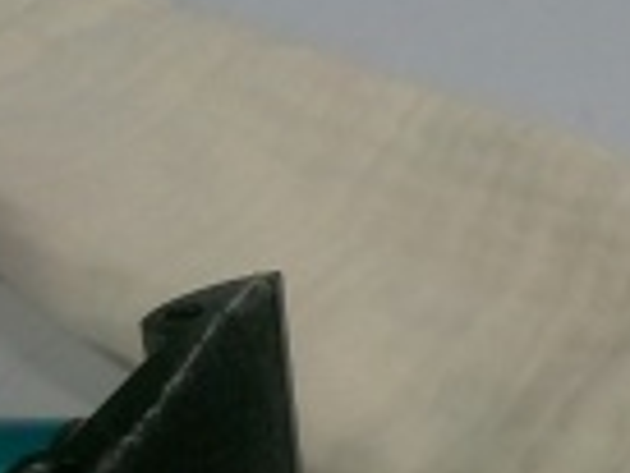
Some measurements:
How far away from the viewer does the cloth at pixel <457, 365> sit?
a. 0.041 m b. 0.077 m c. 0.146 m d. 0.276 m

c

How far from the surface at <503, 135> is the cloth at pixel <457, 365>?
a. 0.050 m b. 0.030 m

a

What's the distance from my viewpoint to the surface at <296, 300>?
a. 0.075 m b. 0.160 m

b

